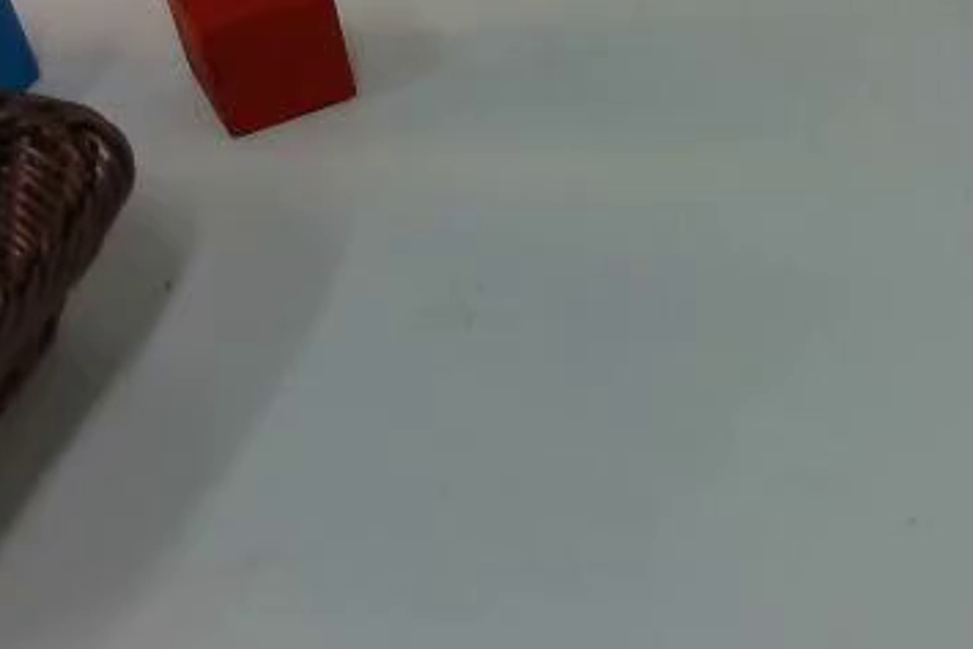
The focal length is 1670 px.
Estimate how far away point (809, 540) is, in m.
0.48
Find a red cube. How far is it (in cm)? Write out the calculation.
Pixel: (256, 17)
Endpoints: (184, 52), (333, 4)
Size in the image = √((333 - 184)² + (52 - 4)²) = 157 px
Actual size ≈ 5.6 cm
Distance from the camera = focal length · actual size / size in the image = 1670 · 5.6 / 157 = 59.6 cm
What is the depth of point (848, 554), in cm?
48.1
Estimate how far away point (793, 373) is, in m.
0.53
